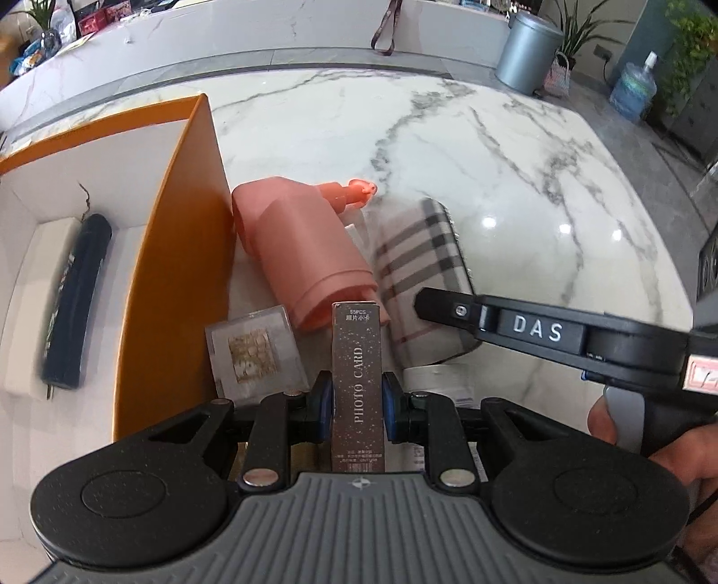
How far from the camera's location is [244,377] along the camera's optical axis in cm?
16.0

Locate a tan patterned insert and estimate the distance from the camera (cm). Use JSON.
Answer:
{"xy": [256, 354], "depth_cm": 16.5}

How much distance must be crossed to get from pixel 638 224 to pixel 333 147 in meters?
0.41

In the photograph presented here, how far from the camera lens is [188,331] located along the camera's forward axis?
14.6 cm

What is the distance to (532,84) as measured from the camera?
1.31m

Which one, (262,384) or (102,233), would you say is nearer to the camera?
(262,384)

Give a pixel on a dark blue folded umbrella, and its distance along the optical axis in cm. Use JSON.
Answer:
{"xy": [76, 300], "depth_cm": 17.4}

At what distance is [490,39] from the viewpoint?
1.29m

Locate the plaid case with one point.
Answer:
(422, 269)

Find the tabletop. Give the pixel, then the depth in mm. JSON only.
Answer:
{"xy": [515, 179], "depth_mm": 306}

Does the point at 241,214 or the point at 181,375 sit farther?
the point at 241,214

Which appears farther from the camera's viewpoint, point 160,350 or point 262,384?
point 262,384

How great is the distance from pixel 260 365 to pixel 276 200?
0.311ft

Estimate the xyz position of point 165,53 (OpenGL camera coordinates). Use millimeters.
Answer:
(-969, 1236, -1064)

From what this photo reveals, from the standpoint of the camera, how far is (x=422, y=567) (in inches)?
1.53

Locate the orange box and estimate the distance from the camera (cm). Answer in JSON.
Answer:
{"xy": [176, 269], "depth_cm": 13.3}

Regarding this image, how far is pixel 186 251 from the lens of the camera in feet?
0.47

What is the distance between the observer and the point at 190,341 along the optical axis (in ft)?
0.48

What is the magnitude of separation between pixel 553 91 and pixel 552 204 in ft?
5.96

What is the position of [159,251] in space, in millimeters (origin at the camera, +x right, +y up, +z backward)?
(-82, 22, -116)

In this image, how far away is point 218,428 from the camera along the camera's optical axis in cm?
7.9

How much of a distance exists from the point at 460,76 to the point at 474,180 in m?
1.50

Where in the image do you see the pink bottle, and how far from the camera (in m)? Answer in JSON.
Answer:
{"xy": [301, 257], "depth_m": 0.174}
